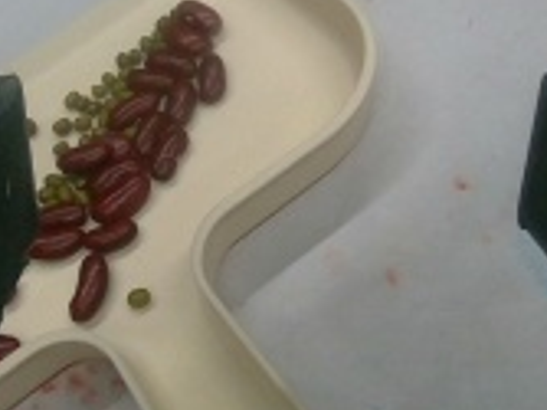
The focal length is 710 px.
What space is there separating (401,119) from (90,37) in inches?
4.13

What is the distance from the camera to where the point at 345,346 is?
0.160 m

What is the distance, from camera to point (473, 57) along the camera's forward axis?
192mm

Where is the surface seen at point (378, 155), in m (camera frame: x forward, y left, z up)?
(0.182, -0.026, 0.013)

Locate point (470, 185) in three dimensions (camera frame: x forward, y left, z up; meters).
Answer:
(0.173, -0.047, 0.005)

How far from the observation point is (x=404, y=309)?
162 millimetres

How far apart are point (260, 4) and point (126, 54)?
0.043 metres

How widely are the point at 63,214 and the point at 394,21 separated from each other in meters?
0.107

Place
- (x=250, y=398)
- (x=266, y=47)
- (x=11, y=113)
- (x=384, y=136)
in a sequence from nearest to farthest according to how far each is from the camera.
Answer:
(x=11, y=113) → (x=250, y=398) → (x=384, y=136) → (x=266, y=47)

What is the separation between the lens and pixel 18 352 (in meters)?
0.167

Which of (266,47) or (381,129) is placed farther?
(266,47)

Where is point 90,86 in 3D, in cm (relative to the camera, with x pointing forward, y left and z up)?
(21.3, 5.6, 3.6)

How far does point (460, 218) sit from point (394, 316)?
1.13 inches

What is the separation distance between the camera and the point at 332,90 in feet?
0.637

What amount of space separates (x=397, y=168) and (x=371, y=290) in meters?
0.033

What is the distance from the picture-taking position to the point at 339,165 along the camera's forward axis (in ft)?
0.602

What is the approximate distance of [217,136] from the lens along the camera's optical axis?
0.194 m

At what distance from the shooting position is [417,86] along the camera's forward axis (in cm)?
19.0

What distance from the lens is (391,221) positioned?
0.566 ft

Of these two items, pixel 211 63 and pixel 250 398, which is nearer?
pixel 250 398

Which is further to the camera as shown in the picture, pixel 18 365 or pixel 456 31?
pixel 456 31

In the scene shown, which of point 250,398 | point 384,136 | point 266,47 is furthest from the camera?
point 266,47
